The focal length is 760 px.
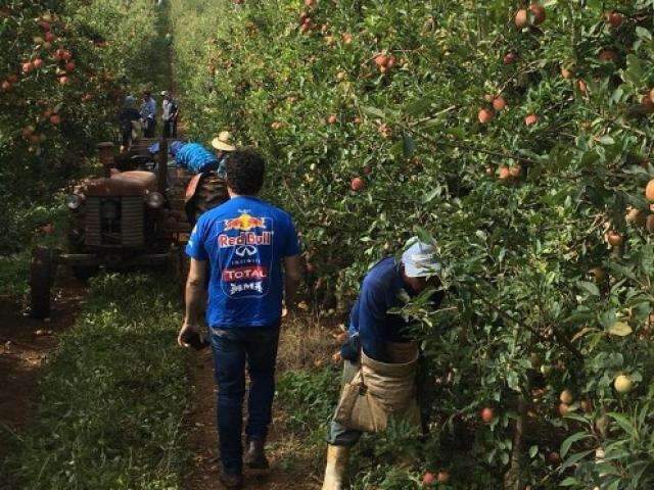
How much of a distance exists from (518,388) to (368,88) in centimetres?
321

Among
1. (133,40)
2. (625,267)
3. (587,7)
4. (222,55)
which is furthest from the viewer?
(133,40)

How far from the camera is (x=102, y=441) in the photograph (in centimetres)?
470

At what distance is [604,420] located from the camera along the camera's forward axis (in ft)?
9.37

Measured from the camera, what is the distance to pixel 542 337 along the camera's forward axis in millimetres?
3041

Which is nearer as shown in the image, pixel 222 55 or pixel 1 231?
pixel 1 231

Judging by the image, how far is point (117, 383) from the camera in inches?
219

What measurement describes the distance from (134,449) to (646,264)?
348 cm

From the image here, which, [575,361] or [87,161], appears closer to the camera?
[575,361]

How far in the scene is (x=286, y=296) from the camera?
4691 mm

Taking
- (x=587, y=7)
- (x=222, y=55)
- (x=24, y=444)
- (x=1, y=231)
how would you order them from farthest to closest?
(x=222, y=55) → (x=1, y=231) → (x=24, y=444) → (x=587, y=7)

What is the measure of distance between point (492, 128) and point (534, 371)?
3.73ft

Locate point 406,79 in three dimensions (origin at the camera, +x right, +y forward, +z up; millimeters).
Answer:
(449, 4328, 941)

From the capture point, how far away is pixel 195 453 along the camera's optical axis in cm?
490

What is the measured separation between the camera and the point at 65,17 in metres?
9.39

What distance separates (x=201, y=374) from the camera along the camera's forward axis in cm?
615

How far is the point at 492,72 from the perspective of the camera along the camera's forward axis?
3682mm

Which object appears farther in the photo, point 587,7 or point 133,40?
point 133,40

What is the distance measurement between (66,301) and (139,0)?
32098 millimetres

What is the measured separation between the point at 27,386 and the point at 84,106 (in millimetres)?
7394

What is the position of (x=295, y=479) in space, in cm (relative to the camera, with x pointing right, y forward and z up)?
(-19, 459, -141)

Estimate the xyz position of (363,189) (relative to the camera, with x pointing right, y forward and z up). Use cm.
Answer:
(22, 460, 34)

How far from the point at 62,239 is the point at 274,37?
11.9ft
